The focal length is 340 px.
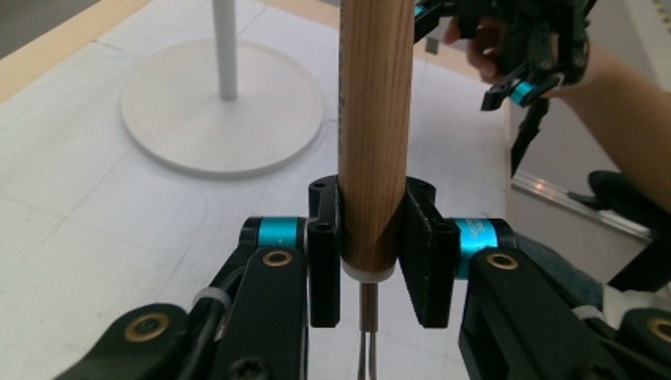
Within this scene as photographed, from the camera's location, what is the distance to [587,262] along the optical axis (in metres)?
1.10

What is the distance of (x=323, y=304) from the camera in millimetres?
80

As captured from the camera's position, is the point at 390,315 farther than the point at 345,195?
Yes

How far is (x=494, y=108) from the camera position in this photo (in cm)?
26.0

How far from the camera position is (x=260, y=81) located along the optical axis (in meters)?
0.39

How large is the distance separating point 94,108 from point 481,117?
448 millimetres

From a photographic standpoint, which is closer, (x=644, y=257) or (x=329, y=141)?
(x=329, y=141)

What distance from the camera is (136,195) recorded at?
0.973 feet

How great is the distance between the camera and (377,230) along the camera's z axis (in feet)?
0.31

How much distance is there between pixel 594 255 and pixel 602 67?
1043 millimetres

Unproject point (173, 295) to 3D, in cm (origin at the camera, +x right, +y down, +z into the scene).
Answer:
(-12.2, 7.9, 25.7)

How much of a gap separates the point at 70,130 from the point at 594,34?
9.363ft

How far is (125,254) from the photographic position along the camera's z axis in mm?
267

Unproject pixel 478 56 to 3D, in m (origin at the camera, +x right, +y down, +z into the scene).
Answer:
(0.132, -0.124, 0.315)

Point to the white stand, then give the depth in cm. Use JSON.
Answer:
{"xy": [223, 111], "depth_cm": 35.6}

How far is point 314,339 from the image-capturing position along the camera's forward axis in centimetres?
25.8

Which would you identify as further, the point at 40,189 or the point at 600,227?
the point at 600,227

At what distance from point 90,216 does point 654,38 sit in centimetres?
331.4
